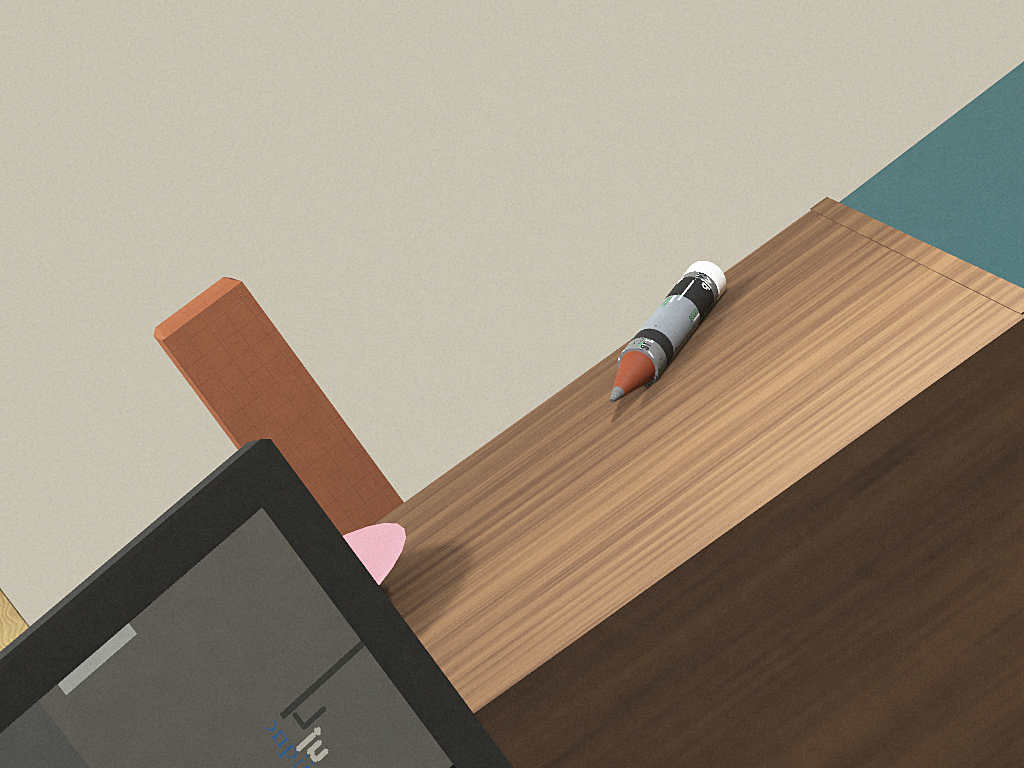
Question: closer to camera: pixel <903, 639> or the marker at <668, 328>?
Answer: Pixel <903, 639>.

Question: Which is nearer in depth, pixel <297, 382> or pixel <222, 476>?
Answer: Pixel <222, 476>.

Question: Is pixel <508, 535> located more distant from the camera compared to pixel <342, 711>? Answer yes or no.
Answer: Yes.

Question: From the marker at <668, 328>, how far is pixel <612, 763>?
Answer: 23.2 centimeters.

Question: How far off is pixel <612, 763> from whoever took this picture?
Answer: 86.9 centimeters.

